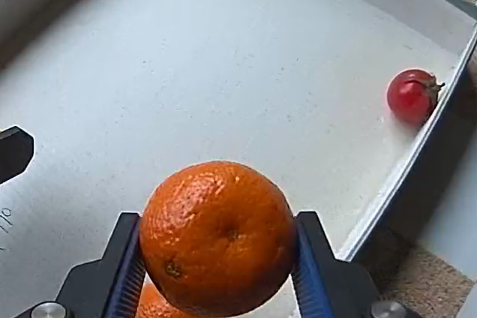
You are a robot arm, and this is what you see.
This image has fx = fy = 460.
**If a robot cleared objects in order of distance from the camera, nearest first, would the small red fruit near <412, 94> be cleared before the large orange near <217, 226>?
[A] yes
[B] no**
[B]

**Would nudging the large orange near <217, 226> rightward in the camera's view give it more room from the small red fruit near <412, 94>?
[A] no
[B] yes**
[A]

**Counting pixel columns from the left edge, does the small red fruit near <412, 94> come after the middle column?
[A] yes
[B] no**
[A]

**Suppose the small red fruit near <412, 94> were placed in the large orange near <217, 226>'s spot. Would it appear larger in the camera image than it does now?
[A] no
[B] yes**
[B]

